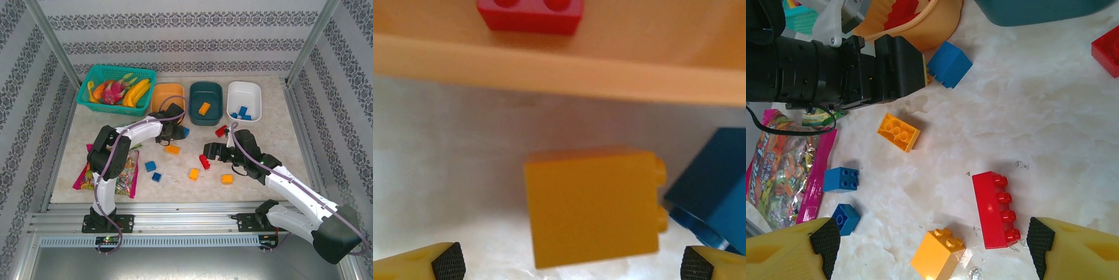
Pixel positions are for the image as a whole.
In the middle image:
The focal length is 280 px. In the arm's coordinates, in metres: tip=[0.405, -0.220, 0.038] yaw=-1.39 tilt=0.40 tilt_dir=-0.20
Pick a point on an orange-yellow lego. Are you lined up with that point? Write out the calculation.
Orange-yellow lego: at (593, 207)
Going straight down, the gripper lands at: (572, 258)
Error right in the picture ≈ 0.004 m
Error up in the picture ≈ 0.020 m
Picture right, in the arm's axes = (cos(yaw), sin(yaw)) = (cos(-1.39), sin(-1.39)) = (0.180, -0.984)
Picture up, in the arm's axes = (-sin(yaw), cos(yaw)) = (0.984, 0.180)
Move = error right · picture right + error up · picture up = 0.004 · (0.180, -0.984) + 0.020 · (0.984, 0.180) = (0.020, 0.000) m
Goal = tip + move = (0.405, -0.220) + (0.020, 0.000) = (0.425, -0.220) m
Distance to move = √(0.020² + 0.000²) = 0.02000 m
Lined up (within 0.02 m)? 0.02000 ≥ 0.02, so no
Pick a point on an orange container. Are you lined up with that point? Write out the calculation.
Orange container: at (561, 68)
Going straight down, the gripper lands at: (572, 258)
Error right in the picture ≈ -0.010 m
Error up in the picture ≈ 0.052 m
Picture right, in the arm's axes = (cos(yaw), sin(yaw)) = (cos(-1.39), sin(-1.39)) = (0.180, -0.984)
Picture up, in the arm's axes = (-sin(yaw), cos(yaw)) = (0.984, 0.180)
Move = error right · picture right + error up · picture up = -0.010 · (0.180, -0.984) + 0.052 · (0.984, 0.180) = (0.049, 0.019) m
Goal = tip + move = (0.405, -0.220) + (0.049, 0.019) = (0.454, -0.201) m
Distance to move = √(0.049² + 0.019²) = 0.053 m
Lined up (within 0.02 m)? 0.053 ≥ 0.02, so no
